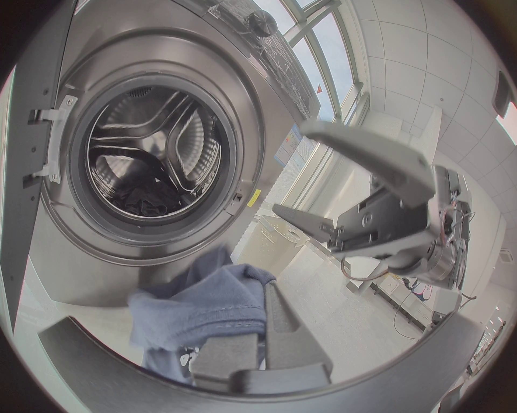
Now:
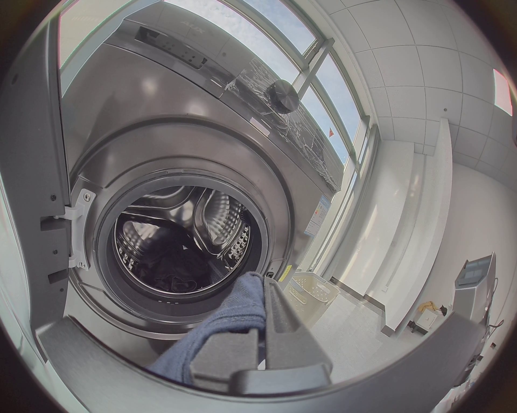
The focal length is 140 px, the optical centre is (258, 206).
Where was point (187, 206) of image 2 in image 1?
[161, 137]
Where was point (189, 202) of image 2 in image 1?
[163, 133]
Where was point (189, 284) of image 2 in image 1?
[160, 209]
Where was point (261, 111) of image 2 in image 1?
[238, 31]
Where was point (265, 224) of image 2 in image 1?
[234, 136]
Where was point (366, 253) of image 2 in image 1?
[338, 213]
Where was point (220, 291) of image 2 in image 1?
[190, 214]
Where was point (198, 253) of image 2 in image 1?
[170, 185]
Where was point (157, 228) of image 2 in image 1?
[130, 162]
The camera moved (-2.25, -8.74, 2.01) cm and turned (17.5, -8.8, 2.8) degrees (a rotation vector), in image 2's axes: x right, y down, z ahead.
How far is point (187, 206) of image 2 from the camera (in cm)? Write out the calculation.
Same point in image 1: (161, 137)
Lens distortion: too large to triangulate
Depth by eye ≈ 44.2 cm
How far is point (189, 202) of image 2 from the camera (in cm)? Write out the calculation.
Same point in image 1: (163, 133)
Lens distortion: too large to triangulate
Depth by eye ≈ 44.1 cm
